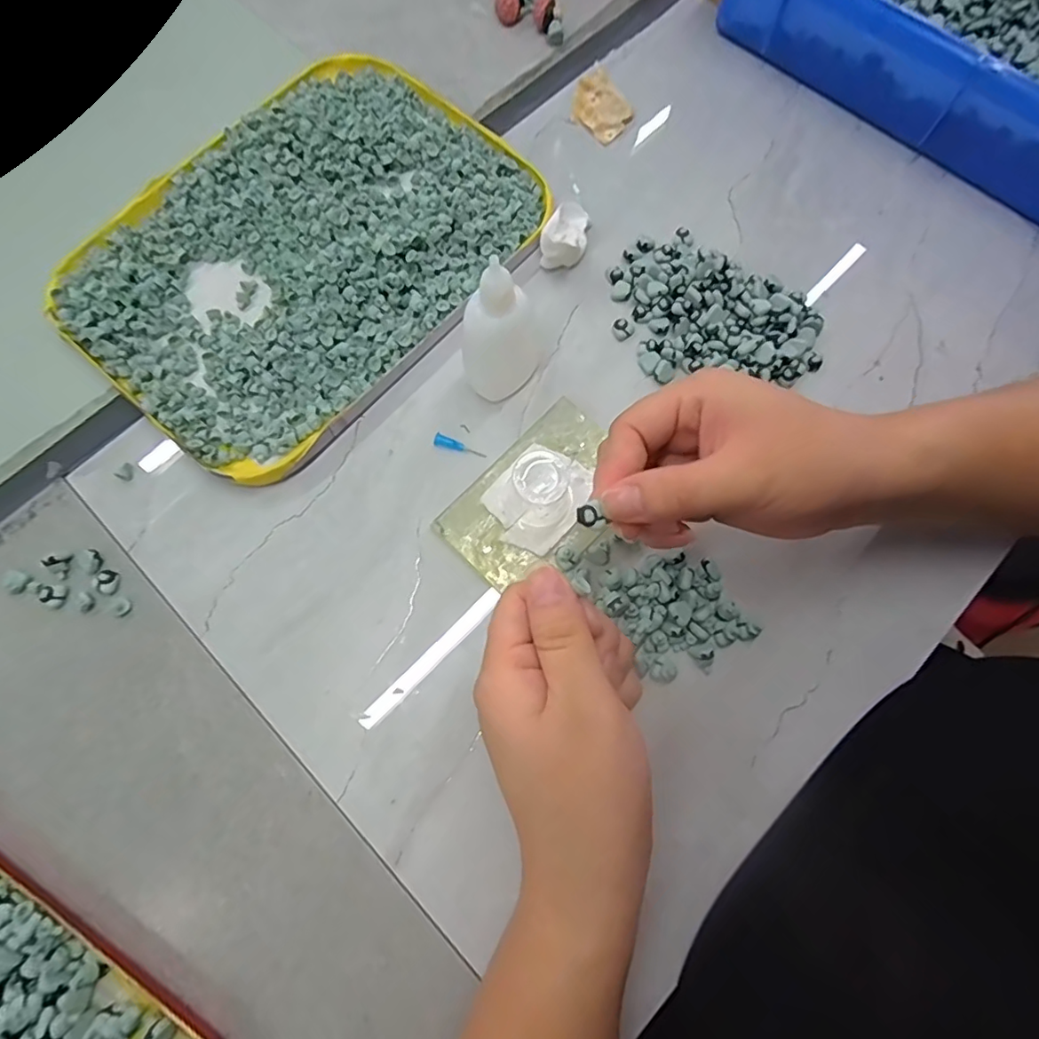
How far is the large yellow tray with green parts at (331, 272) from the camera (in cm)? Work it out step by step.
Edge pixels: (136, 406), (452, 106)
Actual size ~ 26.6 cm
Size in the image = sqrt((452 - 136)**2 + (406 - 106)**2) = 436 px
Focal length ~ 550 px
Distance = focal length * actual size / size in the image = 550 * 26.6 / 436 = 33.6 cm
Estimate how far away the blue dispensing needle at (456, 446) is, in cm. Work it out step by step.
Edge pixels: (433, 438), (485, 457)
Actual size ~ 3.1 cm
Size in the image = sqrt((485 - 433)**2 + (457 - 438)**2) = 55 px
Distance = focal length * actual size / size in the image = 550 * 3.1 / 55 = 31.0 cm
